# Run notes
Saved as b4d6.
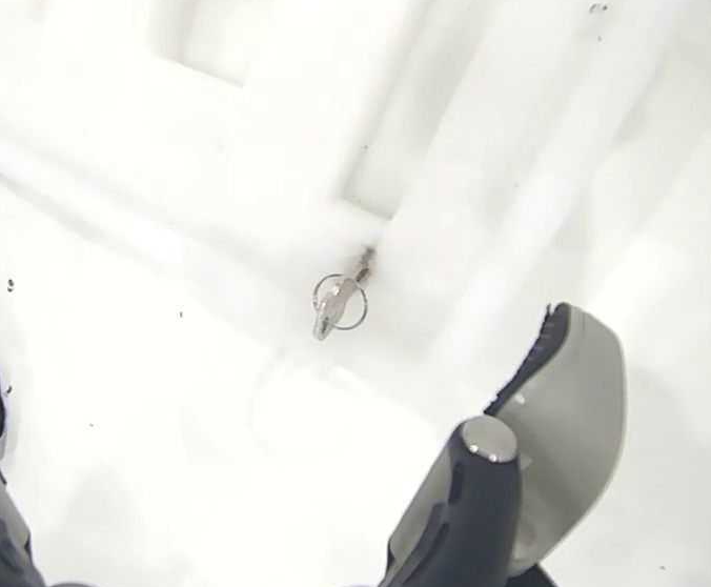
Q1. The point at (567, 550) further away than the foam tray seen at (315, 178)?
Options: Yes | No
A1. Yes

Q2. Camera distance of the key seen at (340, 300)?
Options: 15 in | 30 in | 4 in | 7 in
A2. 7 in

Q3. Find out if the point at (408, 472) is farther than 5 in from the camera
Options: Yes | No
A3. Yes

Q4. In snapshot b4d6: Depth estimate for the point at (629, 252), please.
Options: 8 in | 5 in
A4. 8 in

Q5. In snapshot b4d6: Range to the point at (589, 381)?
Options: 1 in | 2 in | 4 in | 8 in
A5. 4 in

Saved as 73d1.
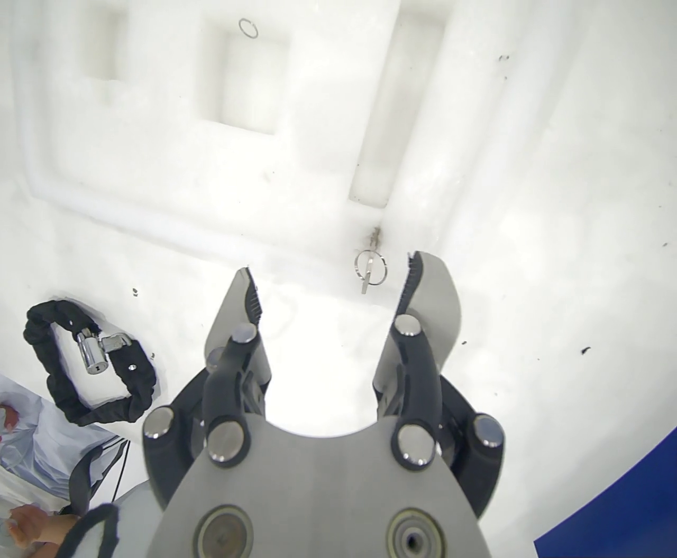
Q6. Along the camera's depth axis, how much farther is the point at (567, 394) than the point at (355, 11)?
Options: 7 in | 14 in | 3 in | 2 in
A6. 3 in

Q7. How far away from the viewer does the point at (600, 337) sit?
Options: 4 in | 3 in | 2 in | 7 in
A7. 7 in

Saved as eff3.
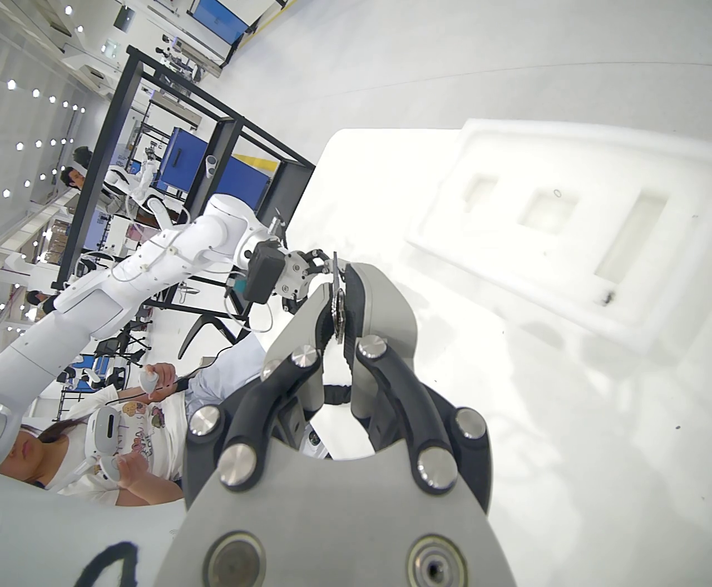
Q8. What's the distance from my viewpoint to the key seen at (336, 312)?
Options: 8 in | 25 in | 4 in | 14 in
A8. 4 in

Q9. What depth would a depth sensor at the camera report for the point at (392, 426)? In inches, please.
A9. 3 in.

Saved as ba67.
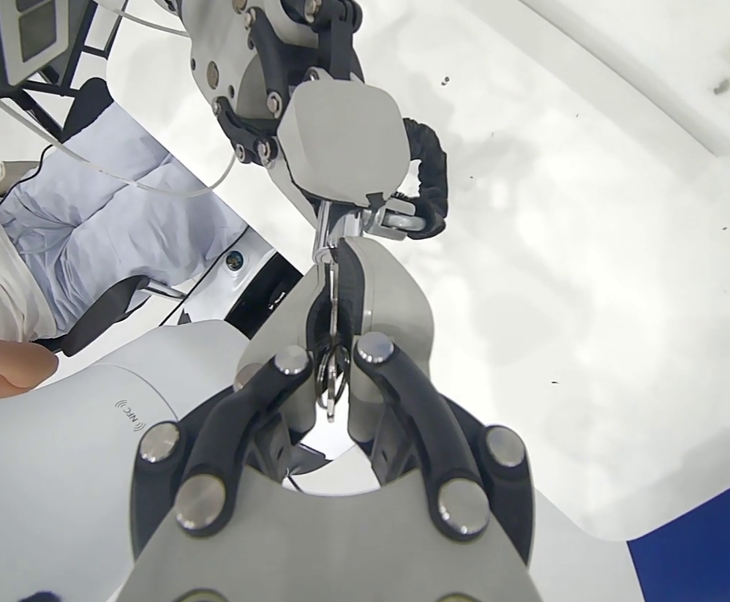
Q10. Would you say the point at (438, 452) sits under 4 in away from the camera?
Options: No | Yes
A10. Yes

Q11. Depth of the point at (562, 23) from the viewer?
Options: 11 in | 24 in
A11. 11 in

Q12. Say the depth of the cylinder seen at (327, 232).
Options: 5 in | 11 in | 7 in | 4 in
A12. 5 in

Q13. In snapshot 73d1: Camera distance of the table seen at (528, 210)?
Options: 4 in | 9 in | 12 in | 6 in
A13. 6 in

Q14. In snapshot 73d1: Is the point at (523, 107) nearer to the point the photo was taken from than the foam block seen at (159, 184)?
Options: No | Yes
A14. Yes

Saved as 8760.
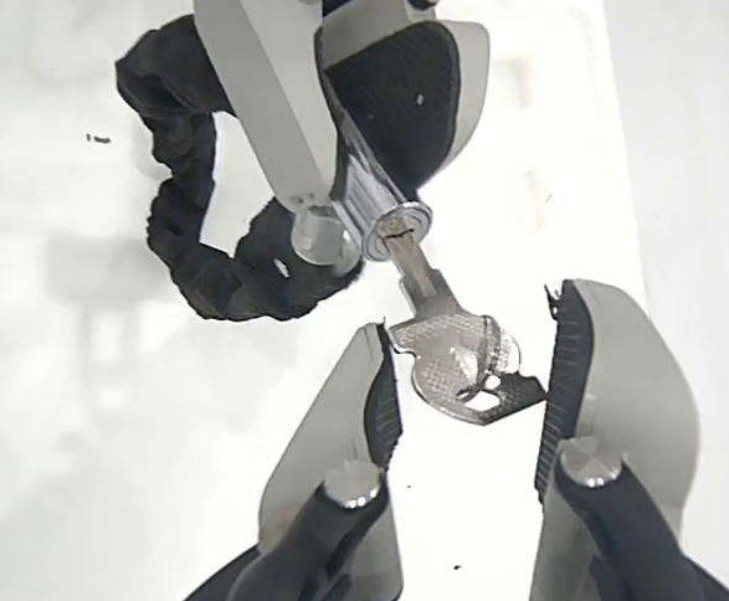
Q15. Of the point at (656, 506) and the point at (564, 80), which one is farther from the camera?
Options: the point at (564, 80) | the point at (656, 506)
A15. the point at (564, 80)

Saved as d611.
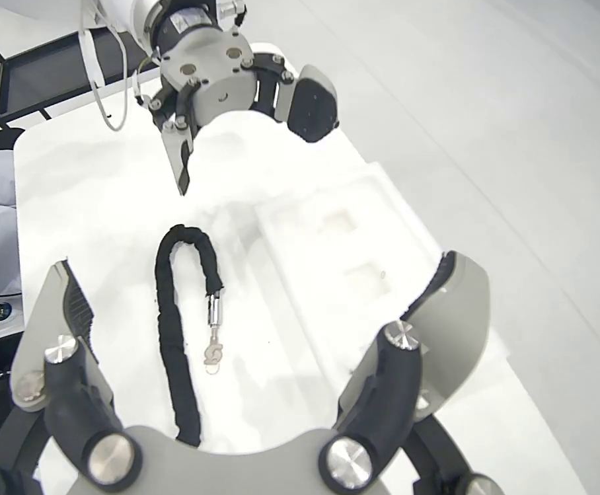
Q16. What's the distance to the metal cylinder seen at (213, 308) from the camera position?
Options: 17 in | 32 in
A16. 17 in

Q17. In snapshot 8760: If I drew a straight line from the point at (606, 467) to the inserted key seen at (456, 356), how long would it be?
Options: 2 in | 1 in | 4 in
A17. 2 in

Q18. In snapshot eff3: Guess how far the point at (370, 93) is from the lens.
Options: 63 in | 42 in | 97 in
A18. 63 in

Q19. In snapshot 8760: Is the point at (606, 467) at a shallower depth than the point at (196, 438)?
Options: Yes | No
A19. Yes

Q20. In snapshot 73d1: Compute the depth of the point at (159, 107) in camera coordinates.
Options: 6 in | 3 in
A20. 6 in

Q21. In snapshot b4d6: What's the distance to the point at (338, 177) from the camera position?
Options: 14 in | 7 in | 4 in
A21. 7 in

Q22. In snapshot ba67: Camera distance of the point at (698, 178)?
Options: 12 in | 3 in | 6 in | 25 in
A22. 12 in

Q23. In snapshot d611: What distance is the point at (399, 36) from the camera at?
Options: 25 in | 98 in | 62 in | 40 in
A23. 62 in

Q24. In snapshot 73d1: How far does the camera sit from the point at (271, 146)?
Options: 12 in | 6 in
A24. 6 in

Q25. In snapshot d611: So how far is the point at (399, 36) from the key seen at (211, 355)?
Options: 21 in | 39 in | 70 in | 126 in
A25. 70 in

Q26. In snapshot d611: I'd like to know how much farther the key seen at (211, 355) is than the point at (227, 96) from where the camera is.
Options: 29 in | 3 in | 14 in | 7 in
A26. 7 in

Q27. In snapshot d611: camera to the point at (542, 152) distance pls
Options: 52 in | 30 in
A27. 52 in

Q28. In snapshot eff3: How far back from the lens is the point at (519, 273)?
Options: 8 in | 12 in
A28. 12 in

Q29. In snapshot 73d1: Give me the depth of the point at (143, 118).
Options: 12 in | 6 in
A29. 6 in

